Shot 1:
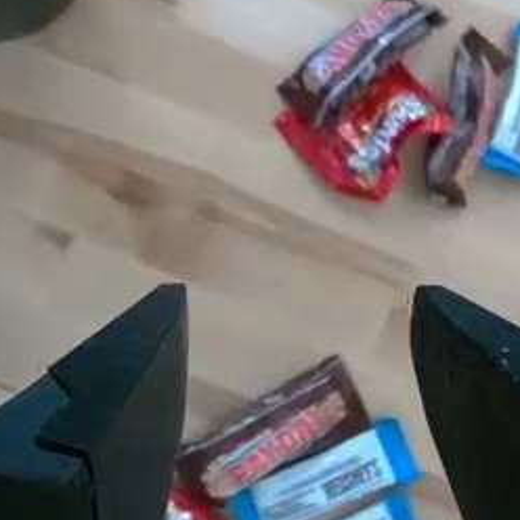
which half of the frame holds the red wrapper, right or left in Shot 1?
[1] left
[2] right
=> 2
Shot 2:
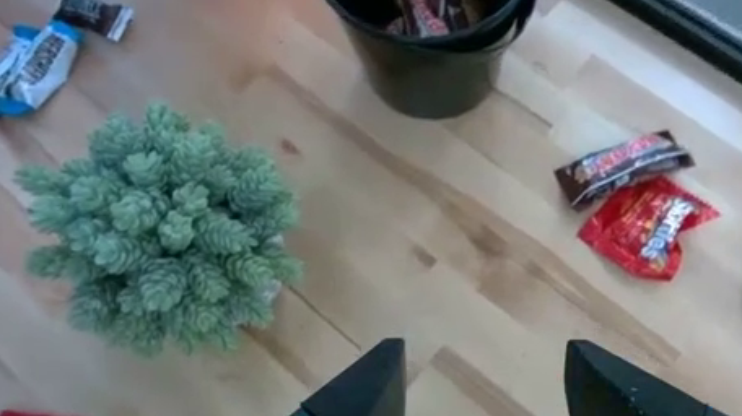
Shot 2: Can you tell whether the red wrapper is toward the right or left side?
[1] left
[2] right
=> 2
